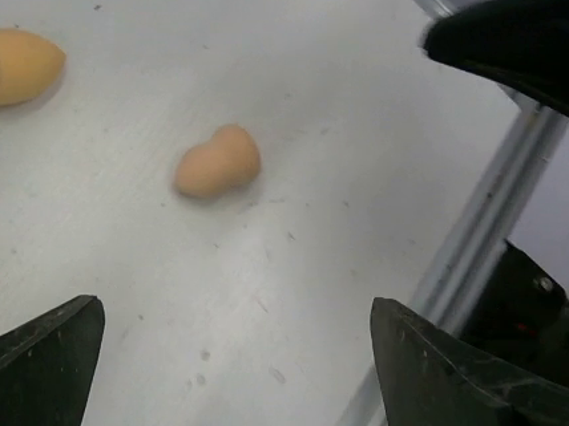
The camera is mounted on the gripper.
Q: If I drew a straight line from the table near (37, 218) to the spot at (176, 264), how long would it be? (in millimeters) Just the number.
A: 88
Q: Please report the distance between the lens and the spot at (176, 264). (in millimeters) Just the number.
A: 330
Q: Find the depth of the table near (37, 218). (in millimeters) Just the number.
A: 302
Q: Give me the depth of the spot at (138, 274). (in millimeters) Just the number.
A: 320
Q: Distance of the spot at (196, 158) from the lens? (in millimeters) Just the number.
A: 322
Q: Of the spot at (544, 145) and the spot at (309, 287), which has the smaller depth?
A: spot at (309, 287)
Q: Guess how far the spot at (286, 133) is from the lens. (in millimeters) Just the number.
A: 378
